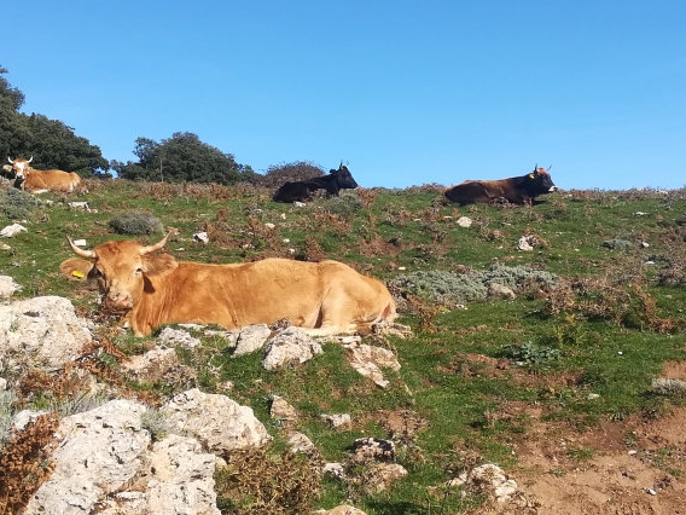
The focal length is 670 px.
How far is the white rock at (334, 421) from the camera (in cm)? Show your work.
Edge pixels: (322, 419), (351, 419)
Physical size ≈ 35.6 cm
Size in the image = 351 − 322 = 29 px
Depth = focal length × physical size / size in the image = 670 × 35.6 / 29 = 822.5 cm
